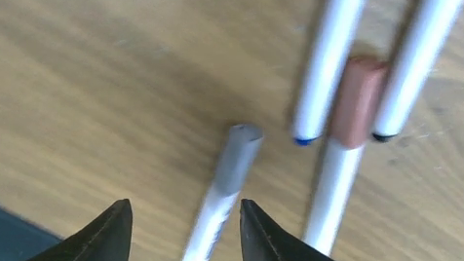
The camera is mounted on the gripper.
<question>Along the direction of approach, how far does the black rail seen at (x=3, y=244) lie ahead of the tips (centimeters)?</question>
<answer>3.2cm</answer>
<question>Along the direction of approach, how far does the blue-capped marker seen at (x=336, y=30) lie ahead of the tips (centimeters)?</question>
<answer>2.0cm</answer>
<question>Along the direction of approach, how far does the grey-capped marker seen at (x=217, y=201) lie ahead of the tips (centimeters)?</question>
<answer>1.4cm</answer>
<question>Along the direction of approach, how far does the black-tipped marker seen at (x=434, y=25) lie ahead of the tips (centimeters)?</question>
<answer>1.6cm</answer>
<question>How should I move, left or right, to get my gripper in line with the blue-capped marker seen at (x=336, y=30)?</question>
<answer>Right</answer>
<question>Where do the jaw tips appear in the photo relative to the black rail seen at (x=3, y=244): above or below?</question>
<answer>Above</answer>
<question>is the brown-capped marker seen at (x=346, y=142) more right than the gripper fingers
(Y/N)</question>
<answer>Y</answer>
